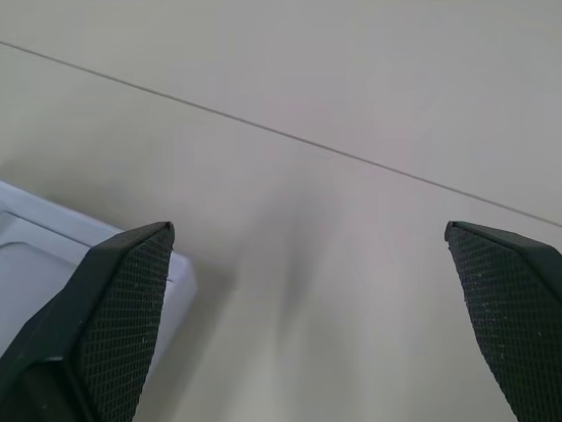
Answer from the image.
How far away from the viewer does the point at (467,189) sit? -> ~20.8 cm.
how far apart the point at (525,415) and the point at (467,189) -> ~15.4 cm.
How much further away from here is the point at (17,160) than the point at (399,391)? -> ~6.2 cm.
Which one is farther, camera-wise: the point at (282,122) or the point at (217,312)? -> The point at (282,122).
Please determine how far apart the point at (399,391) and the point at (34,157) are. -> ~20.3 cm.
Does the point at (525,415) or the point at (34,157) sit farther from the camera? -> The point at (34,157).
